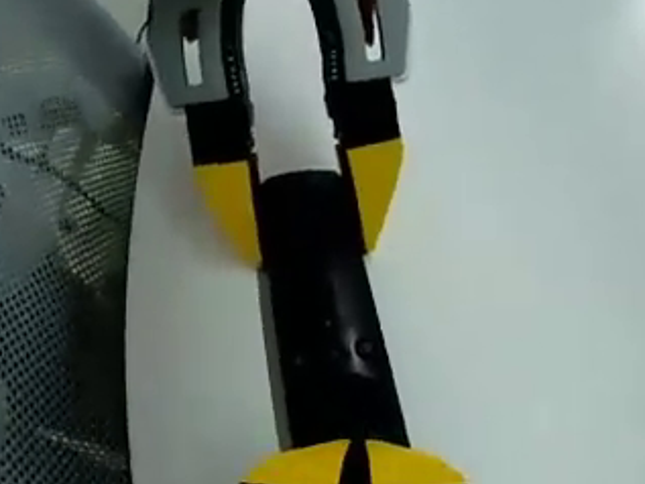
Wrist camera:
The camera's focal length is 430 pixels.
Prompt: which is nearer, the surface at (x=475, y=102) or the surface at (x=493, y=336)
Response: The surface at (x=493, y=336)

Prompt: distance from camera to the surface at (x=405, y=94)? Roughly is fine.
Response: ~24 centimeters

Prompt: If I'm looking through this camera, how far away is the surface at (x=407, y=171)? Roughly is fine.
Response: ~20 centimeters

Prompt: The surface at (x=151, y=269) and the surface at (x=416, y=456): which of them is farther from the lens?
Response: The surface at (x=151, y=269)

Prompt: Quick one: depth of the surface at (x=597, y=133)? Roughly is fine.
Response: ~22 centimeters

